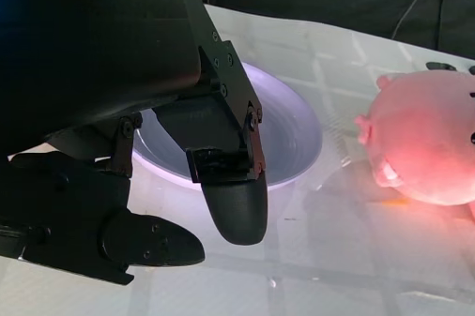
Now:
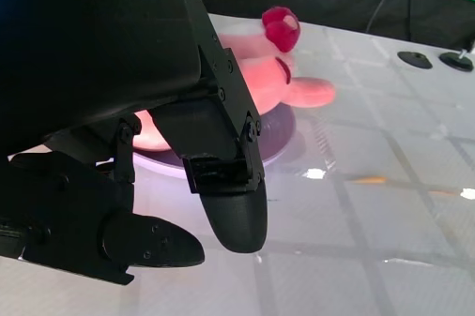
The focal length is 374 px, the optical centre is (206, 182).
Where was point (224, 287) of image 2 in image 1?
[236, 314]
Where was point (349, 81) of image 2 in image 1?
[375, 91]
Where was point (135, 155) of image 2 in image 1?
[148, 161]
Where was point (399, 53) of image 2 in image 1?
[428, 64]
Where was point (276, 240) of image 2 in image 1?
[292, 264]
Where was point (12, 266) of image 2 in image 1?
[16, 279]
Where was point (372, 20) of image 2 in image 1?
[399, 25]
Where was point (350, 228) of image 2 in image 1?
[370, 255]
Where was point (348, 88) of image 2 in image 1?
[374, 100]
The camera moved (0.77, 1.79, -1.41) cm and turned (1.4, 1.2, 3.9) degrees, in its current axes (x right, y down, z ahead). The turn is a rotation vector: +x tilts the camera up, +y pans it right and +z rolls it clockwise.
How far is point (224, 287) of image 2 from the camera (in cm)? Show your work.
Match in image 1: (236, 314)
Lens distortion: small
Without the rotation = (236, 314) rotated by (-1.4, -1.2, -3.9) degrees = (238, 322)
Disparity in y = 322 - 287 = 35 px
Pixels from centre = 322 - 182 = 140 px
Depth = (focal length * move down - pixels from centre * move ahead) / disparity = (374 * 1.79 - 140 * (-1.41)) / 35 = (669.46 - (-197.4)) / 35 = 866.86 / 35 = 24.8 cm
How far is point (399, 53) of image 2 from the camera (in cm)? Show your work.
Match in image 1: (428, 64)
Lens distortion: small
Without the rotation = (428, 64) rotated by (-1.4, -1.2, -3.9) degrees = (408, 61)
Disparity in x = 408 - 399 = 9 px, too small to triangulate
Estimated depth ≈ 63.0 cm
